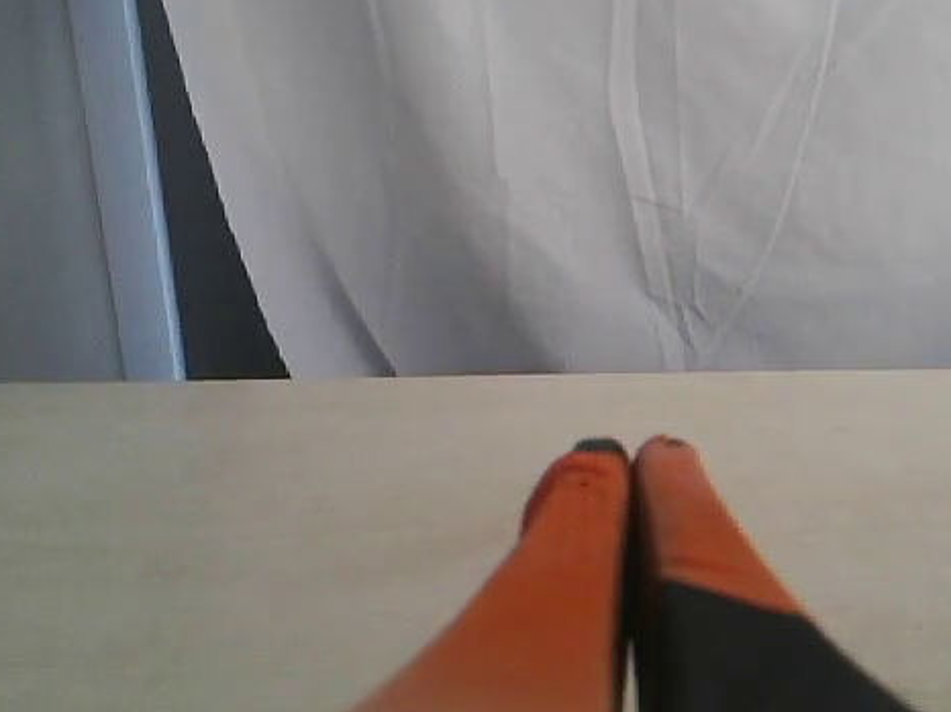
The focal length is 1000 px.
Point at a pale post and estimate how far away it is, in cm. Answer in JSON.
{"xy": [129, 127], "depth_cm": 88.6}
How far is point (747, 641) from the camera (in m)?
0.075
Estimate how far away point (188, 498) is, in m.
0.544
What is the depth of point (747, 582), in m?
0.084
